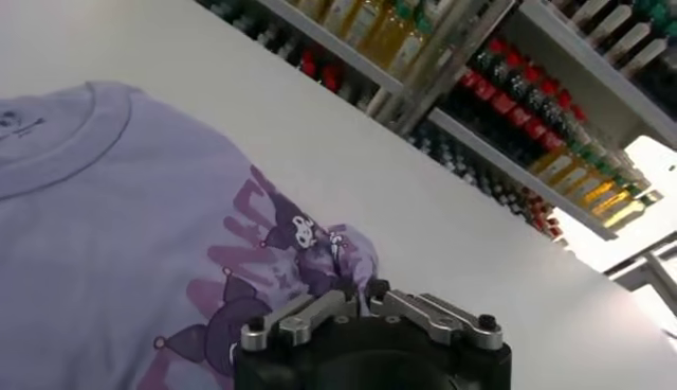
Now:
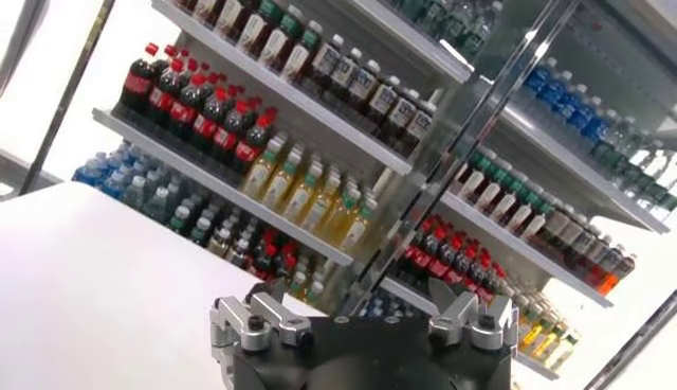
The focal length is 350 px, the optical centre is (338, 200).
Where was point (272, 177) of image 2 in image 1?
out of view
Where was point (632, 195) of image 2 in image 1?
out of view
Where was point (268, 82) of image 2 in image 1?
out of view
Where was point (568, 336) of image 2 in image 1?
[643, 197]
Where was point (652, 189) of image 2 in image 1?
out of view
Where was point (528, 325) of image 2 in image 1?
[596, 180]
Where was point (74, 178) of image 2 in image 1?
out of view
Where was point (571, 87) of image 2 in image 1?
out of view
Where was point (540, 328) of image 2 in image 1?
[611, 184]
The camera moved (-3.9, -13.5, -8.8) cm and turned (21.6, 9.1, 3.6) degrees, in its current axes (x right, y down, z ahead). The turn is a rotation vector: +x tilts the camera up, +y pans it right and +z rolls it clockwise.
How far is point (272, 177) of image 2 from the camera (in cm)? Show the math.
In image 1: out of view, so can't triangulate
Depth by eye ~ 109.4 cm
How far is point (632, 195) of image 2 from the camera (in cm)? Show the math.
In image 1: out of view, so can't triangulate
Depth by eye ~ 129.1 cm
